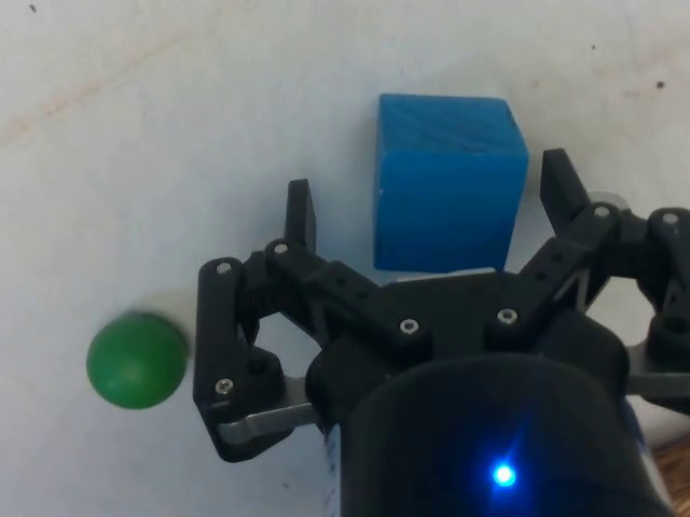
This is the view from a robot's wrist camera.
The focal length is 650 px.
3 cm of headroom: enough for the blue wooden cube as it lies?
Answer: No.
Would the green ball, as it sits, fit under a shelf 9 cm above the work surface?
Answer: Yes.
